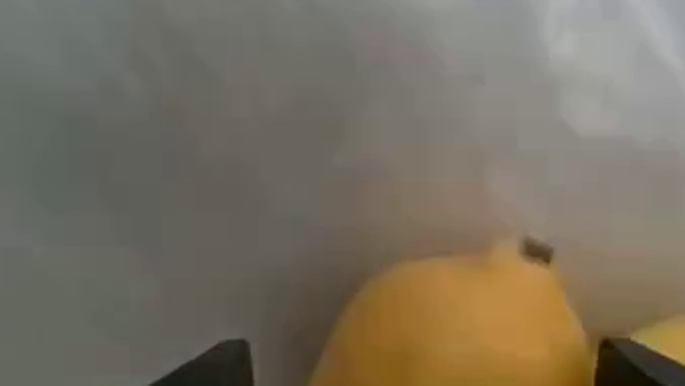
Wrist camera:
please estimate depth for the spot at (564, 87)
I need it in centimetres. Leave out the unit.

13.3

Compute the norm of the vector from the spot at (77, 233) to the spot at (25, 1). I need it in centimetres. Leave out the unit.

4.5

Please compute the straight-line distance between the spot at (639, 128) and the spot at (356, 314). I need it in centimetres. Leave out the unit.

7.1

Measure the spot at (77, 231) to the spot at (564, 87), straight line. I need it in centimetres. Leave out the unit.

10.2

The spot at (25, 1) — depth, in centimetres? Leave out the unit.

11.9

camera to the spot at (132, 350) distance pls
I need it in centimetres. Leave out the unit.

14.8

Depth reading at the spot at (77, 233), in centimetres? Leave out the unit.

13.6

